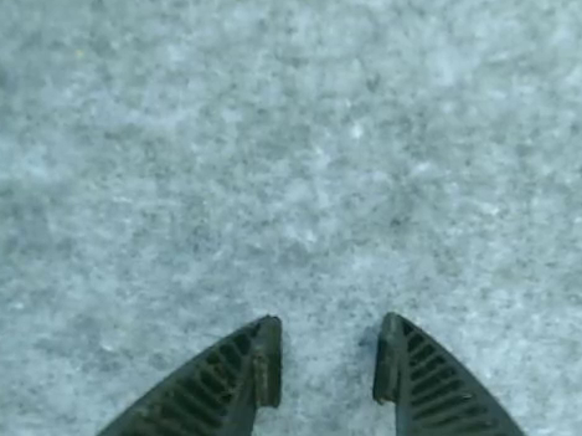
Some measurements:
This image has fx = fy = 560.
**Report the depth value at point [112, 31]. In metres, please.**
0.114 meters

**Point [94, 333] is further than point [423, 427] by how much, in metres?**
0.031 meters

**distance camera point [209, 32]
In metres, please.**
0.115 meters

